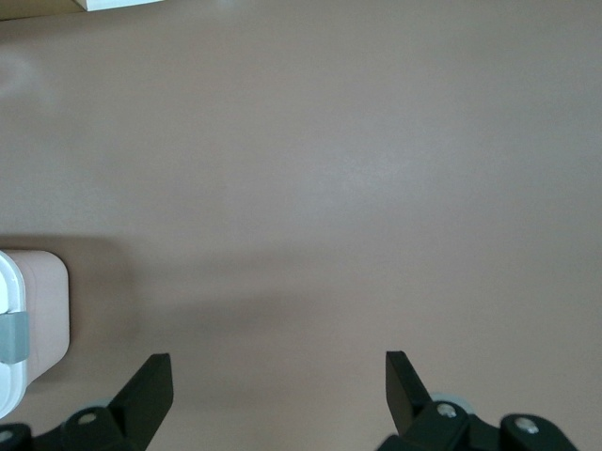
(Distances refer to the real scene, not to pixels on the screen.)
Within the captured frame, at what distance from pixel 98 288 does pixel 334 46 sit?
0.562 m

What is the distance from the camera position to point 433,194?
59.0cm

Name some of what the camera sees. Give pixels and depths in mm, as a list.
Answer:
- box (42, 315): 524 mm

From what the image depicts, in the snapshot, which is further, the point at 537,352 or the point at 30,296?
the point at 537,352

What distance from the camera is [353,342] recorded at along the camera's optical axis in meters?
0.606

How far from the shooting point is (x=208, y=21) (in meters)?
0.585

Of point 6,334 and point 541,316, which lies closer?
point 6,334

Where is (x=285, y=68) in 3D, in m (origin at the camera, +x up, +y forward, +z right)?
(0.257, 0.585, -0.029)

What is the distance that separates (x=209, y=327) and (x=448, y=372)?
40.7 cm

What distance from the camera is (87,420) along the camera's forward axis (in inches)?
4.05

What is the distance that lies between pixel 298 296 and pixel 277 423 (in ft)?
0.732

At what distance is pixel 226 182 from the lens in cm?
59.8

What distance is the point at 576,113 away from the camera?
57.6 cm

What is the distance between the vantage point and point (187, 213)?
602 mm

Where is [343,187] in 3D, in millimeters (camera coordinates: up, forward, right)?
(64, 593, 65)

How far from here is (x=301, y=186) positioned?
1.951 feet

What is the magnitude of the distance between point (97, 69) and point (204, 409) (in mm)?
597

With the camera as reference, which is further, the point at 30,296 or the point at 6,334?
the point at 30,296
